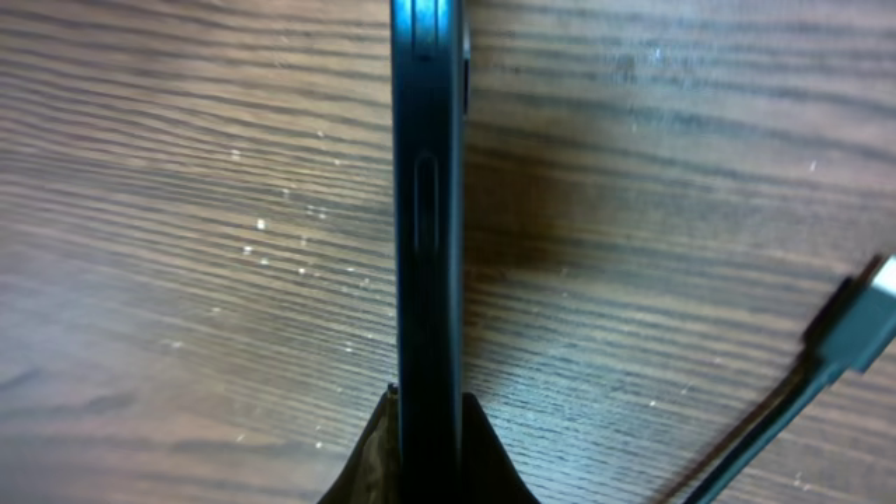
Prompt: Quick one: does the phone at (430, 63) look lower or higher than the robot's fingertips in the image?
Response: higher

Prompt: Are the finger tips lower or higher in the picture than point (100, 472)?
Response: higher

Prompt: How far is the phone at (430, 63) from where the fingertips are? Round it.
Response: around 0.07m

